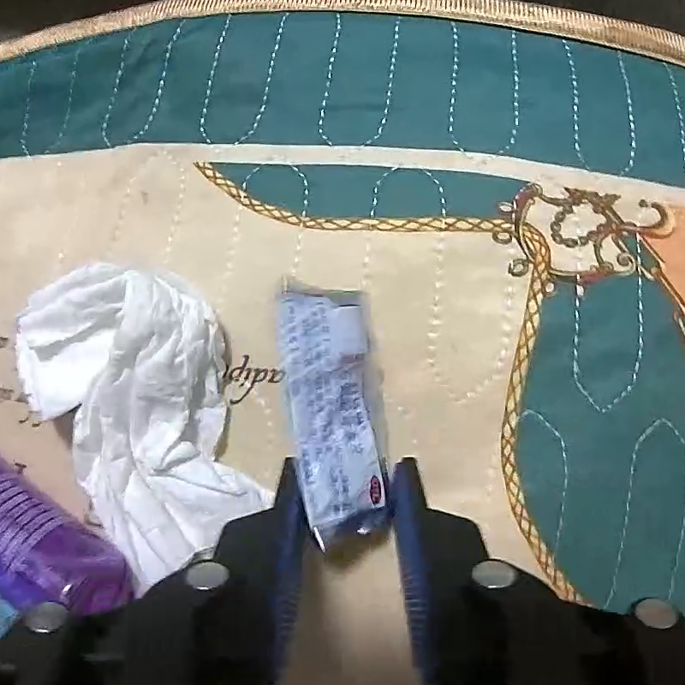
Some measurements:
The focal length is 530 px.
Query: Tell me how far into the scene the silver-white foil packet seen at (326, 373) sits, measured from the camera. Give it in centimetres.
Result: 12.5cm
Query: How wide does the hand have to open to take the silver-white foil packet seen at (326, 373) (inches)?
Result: 0.8in
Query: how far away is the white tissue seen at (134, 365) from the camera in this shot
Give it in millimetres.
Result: 122mm
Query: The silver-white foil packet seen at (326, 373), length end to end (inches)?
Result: 2.4in
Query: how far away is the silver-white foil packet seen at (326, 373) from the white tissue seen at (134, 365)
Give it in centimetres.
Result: 4.8cm
